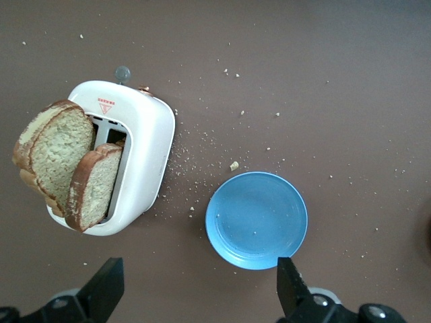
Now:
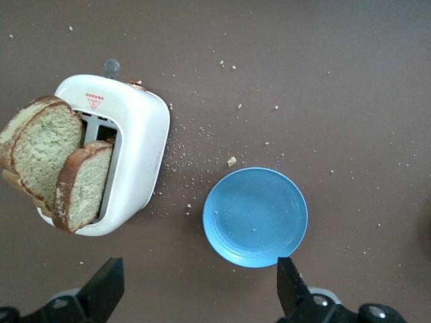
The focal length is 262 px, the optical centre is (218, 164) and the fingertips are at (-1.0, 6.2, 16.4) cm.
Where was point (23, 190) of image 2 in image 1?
[38, 189]
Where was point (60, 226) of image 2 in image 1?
[72, 224]
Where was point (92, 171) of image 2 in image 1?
[103, 172]
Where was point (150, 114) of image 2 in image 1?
[157, 119]
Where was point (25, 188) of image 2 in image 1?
[40, 188]
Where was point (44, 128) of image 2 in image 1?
[59, 130]
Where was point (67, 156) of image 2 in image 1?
[78, 158]
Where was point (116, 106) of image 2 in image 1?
[127, 111]
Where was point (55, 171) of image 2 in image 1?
[67, 172]
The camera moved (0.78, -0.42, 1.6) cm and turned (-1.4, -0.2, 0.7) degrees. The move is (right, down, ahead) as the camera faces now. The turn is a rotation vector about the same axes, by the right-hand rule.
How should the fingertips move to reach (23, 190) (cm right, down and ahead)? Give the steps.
Same point in image 1: (38, 189)
Lens distortion: small
With the camera's turn undone = (38, 189) rotated by (1.4, 0.2, -0.7) degrees = (40, 185)
Shift in x = 40 - 23 = 17 px
Pixels from centre = 40 - 218 = -178 px
Depth = (focal length * move right - pixels from centre * move ahead) / shift = (262 * 0.78 - (-178) * 1.6) / 17 = (204.36 - (-284.8)) / 17 = 489.16 / 17 = 28.8 cm
Right of the camera ~ -21.7 cm
Down from the camera ~ 2.9 cm
From the fingertips = (right, down, depth) - fingertips = (-21.7, 2.9, 28.8) - (-1.0, 6.2, 16.4) = (-20.7, -3.3, 12.4) cm
Is that point where the fingertips would close? no
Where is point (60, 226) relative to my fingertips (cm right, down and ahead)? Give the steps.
Same point in image 1: (72, 224)
Lens distortion: small
With the camera's turn undone = (72, 224) rotated by (1.4, 0.2, -0.7) degrees = (75, 219)
Shift in x = 75 - 60 = 15 px
Pixels from centre = 75 - 218 = -143 px
Depth = (focal length * move right - pixels from centre * move ahead) / shift = (262 * 0.78 - (-143) * 1.6) / 15 = (204.36 - (-228.8)) / 15 = 433.16 / 15 = 28.9 cm
Right of the camera ~ -17.6 cm
Down from the camera ~ 6.9 cm
From the fingertips = (right, down, depth) - fingertips = (-17.6, 6.9, 28.9) - (-1.0, 6.2, 16.4) = (-16.6, 0.7, 12.5) cm
Is that point where the fingertips would close? no
